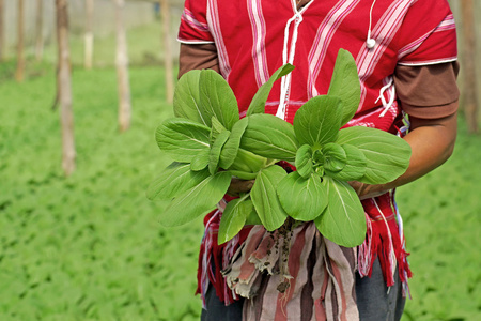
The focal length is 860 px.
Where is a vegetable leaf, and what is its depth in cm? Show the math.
Position in the image: (345, 85)
Endpoints: (343, 49), (347, 121)
Apparent size = √((347 - 343)² + (121 - 49)²) = 72 px
Actual size ≈ 12.1 cm
Depth = focal length × actual size / apparent size = 860 × 12.1 / 72 = 144.5 cm
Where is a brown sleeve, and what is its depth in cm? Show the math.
Position in the image: (428, 90)
Endpoints: (396, 86), (459, 92)
Apparent size = √((459 - 396)² + (92 - 86)²) = 63 px
Actual size ≈ 11.9 cm
Depth = focal length × actual size / apparent size = 860 × 11.9 / 63 = 162.4 cm
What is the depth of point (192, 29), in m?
1.750
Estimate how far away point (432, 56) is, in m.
1.579
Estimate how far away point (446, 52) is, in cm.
158.3
